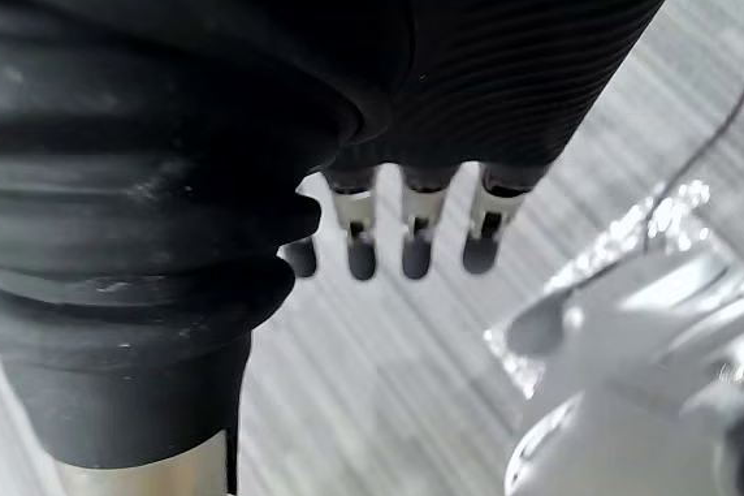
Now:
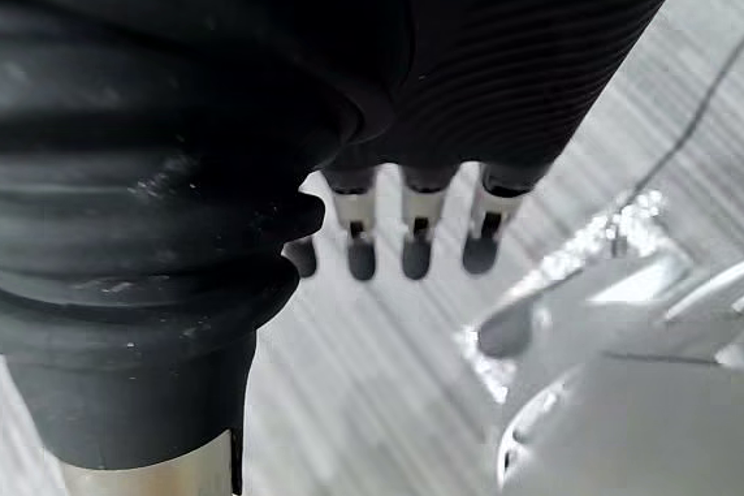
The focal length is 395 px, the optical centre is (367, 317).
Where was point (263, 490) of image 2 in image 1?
[300, 479]
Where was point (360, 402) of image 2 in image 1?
[391, 397]
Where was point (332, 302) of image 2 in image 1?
[362, 300]
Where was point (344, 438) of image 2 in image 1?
[375, 431]
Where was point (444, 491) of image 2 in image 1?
[474, 484]
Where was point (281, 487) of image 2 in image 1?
[317, 476]
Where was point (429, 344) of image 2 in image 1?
[458, 341]
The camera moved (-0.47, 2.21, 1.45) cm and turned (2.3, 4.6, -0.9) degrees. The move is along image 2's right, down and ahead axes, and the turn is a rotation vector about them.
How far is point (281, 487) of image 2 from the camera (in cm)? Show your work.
In image 1: (317, 476)
Lens distortion: small
With the camera's turn undone = (317, 476) rotated by (-2.3, -4.6, 0.9) degrees = (280, 496)
Parallax in y = 496 − 487 = 9 px, too small to triangulate
Estimated depth ≈ 67.1 cm
